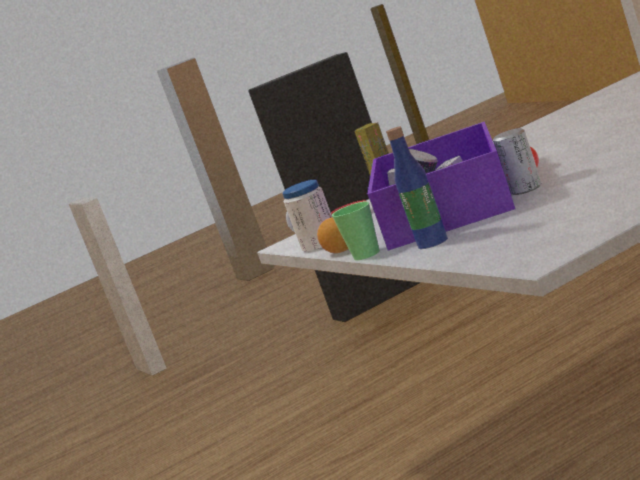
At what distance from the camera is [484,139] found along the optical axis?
257.8cm

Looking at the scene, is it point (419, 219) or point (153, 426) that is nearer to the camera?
point (419, 219)

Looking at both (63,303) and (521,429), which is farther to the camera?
(63,303)

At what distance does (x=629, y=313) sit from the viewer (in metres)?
3.276

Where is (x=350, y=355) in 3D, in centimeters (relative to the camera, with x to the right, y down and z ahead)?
(9.9, 37.7, 378.7)

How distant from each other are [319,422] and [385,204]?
1222mm

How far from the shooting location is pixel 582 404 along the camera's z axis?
281.4 centimetres

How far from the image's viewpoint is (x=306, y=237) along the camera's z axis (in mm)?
2480

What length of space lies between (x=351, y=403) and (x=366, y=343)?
0.501 m

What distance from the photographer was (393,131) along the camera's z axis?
7.043ft

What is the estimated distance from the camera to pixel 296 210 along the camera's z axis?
2.467 metres

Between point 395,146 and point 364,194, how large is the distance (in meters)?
2.024

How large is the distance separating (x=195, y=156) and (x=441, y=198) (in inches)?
122.61

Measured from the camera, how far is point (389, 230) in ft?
7.421

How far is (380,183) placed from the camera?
2.507 meters

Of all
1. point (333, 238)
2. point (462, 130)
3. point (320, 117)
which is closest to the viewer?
point (333, 238)

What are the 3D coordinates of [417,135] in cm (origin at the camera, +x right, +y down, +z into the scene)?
(37.1, -39.7, 441.6)

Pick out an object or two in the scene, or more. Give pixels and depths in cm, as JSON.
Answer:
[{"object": "cup", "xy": [358, 230], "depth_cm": 225.5}, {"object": "jar", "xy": [306, 212], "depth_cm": 246.3}]
